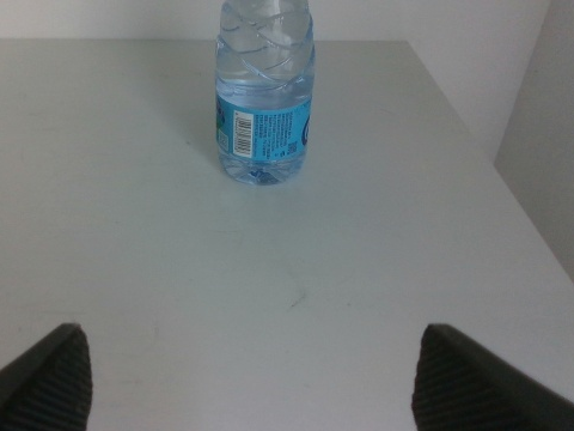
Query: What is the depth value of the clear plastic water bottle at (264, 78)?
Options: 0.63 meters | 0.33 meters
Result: 0.33 meters
